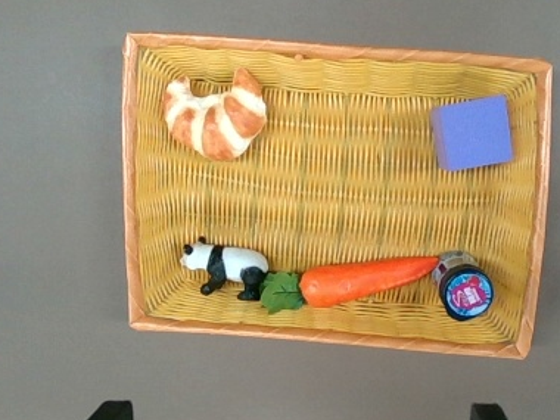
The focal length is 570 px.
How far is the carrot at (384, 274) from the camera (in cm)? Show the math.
Physical size ≈ 14.0 cm
Edge pixels: (302, 291), (436, 264)
Apparent size = √((436 - 302)² + (291 - 264)²) = 137 px
Depth = focal length · physical size / apparent size = 570 · 14.0 / 137 = 58.2 cm
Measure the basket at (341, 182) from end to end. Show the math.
Physical size ≈ 39.7 cm
Edge pixels: (124, 181), (546, 209)
Apparent size = √((546 - 124)² + (209 - 181)²) = 423 px
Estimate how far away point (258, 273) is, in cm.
58.0
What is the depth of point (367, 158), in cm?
59.1
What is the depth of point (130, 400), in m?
0.64
